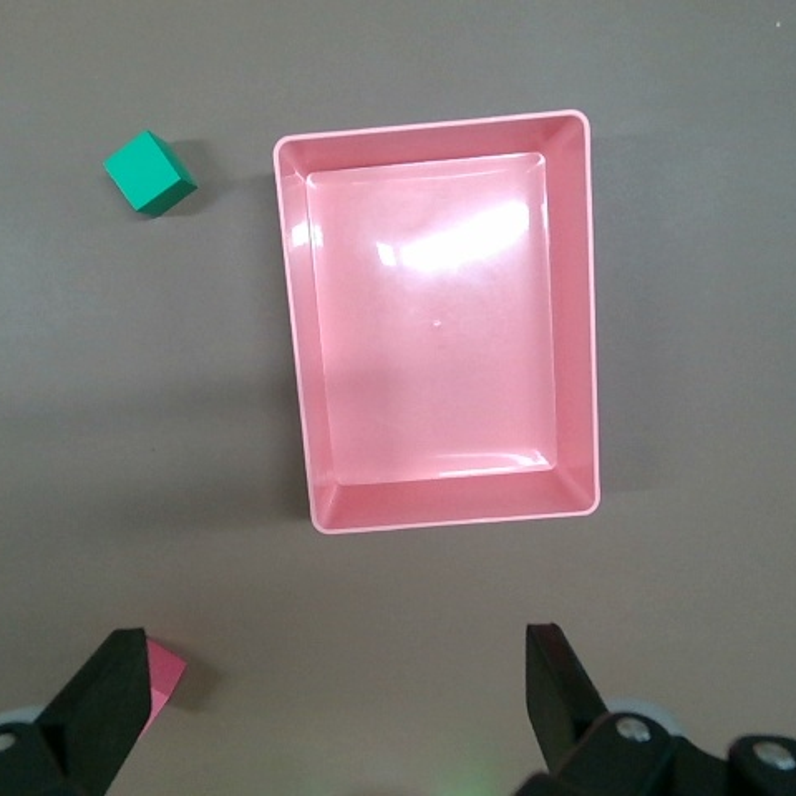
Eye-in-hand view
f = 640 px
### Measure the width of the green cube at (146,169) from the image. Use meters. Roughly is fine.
0.05 m

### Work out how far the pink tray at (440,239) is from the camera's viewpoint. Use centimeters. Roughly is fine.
59 cm

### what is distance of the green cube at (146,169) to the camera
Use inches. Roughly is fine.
21 in

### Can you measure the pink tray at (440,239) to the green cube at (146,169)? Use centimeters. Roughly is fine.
26 cm

